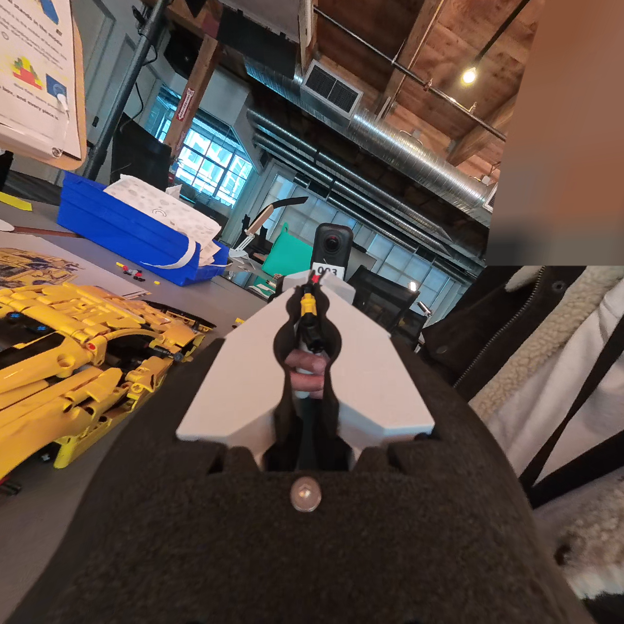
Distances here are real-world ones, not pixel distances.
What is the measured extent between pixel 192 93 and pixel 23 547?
199.77 inches

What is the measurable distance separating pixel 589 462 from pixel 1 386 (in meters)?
0.357

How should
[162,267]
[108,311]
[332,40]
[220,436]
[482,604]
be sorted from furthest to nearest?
[332,40] > [162,267] > [108,311] > [220,436] > [482,604]

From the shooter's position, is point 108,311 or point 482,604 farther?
point 108,311

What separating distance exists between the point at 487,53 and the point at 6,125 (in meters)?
3.839

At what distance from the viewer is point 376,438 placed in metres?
0.065

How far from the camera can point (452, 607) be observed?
0.038m

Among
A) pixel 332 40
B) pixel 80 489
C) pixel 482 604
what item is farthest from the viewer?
pixel 332 40

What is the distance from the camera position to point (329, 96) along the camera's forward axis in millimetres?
3101

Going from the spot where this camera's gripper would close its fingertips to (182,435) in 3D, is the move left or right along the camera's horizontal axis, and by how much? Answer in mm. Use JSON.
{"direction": "left", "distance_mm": 31}

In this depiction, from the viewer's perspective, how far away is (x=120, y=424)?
0.200m

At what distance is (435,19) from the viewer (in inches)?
93.42

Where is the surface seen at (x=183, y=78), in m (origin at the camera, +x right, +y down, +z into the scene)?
(-2.418, -4.393, 4.925)

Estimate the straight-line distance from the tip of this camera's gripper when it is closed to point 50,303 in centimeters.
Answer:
18.1

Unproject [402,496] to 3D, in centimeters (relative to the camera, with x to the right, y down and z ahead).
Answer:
(1.7, 3.5, 4.9)

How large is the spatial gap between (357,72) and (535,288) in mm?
4627

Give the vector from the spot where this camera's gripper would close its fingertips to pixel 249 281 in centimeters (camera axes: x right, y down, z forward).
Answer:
(-24.5, -10.6, 87.6)

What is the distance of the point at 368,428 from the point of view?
0.217 feet

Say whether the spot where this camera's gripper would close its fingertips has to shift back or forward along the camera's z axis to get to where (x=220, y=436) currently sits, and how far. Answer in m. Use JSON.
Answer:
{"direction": "back", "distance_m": 0.089}

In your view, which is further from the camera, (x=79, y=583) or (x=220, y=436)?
(x=220, y=436)

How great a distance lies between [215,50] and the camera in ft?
11.931

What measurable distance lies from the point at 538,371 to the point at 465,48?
12.466 ft

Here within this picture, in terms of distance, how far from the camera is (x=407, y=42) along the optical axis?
247.1 centimetres

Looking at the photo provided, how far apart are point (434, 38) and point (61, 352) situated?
401.1 cm

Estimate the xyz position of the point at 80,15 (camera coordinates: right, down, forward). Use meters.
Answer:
(-2.879, -3.689, 3.260)

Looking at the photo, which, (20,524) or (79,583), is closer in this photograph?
(79,583)

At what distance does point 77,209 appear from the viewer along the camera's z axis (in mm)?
507
